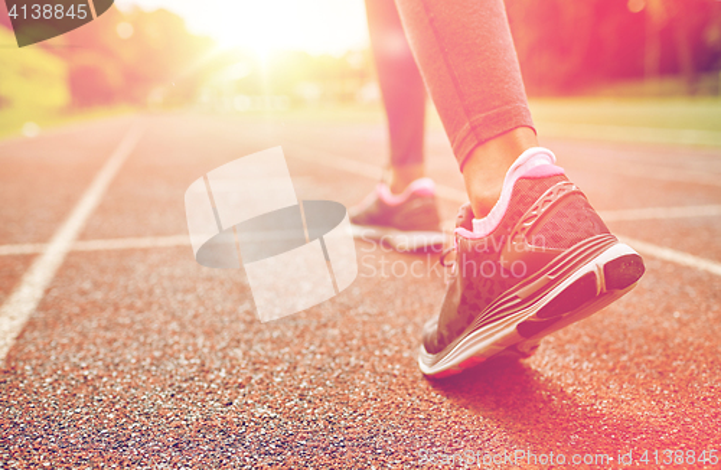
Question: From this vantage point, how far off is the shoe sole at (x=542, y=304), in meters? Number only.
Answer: 0.680

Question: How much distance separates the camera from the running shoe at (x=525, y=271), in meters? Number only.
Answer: 0.709

